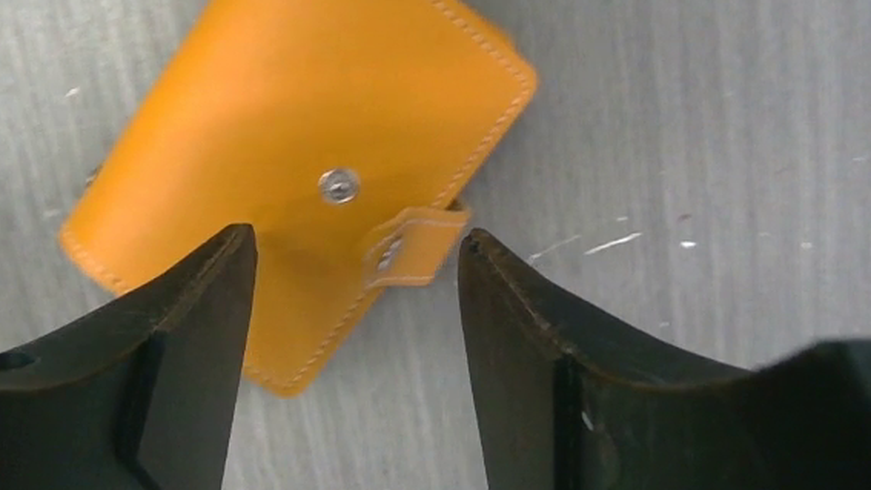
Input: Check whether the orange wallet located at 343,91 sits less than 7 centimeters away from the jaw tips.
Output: yes
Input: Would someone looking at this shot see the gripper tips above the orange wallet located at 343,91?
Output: no
